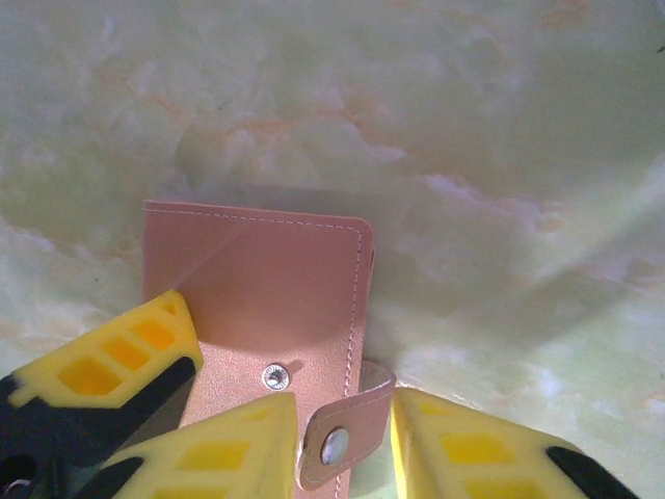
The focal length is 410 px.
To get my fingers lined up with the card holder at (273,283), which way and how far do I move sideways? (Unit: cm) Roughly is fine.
2 cm to the left to line up with the card holder at (273,283).
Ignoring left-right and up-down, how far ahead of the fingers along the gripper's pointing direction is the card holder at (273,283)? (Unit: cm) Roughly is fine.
The card holder at (273,283): 4 cm.
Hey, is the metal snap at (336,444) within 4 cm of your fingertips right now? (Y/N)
Y
